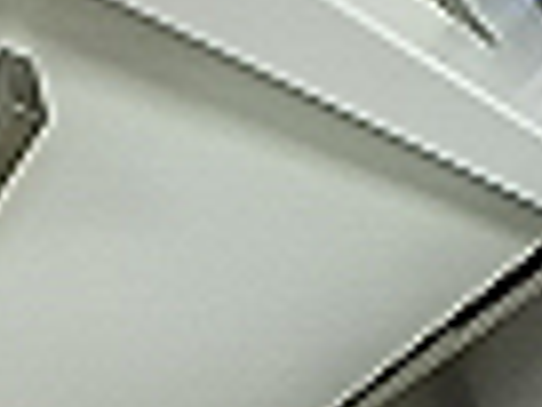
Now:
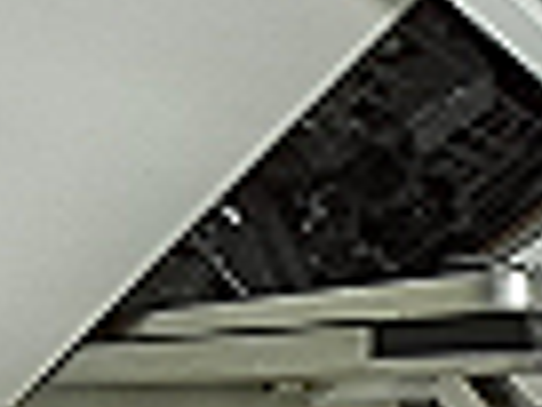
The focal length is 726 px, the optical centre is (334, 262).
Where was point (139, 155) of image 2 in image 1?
[262, 372]
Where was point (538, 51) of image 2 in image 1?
out of view
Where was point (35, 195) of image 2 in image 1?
out of view
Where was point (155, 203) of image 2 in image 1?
out of view
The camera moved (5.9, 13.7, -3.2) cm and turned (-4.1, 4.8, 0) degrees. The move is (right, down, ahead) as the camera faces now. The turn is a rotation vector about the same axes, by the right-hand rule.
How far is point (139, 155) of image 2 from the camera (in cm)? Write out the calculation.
Same point in image 1: (262, 372)
Lens distortion: small
With the camera's turn undone = (262, 372) rotated by (4.1, -4.8, 0) degrees = (201, 320)
Shift in y = 320 - 155 = 165 px
Pixels from centre = 320 - 262 = 58 px
Depth = (focal length × move down - pixels from centre × move ahead) / shift = (726 × 13.7 - 58 × (-3.2)) / 165 = (9946.2 - (-185.6)) / 165 = 10131.8 / 165 = 61.4 cm
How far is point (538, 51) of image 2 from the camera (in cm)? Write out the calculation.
Same point in image 1: out of view, so can't triangulate
Depth ≈ 66.4 cm
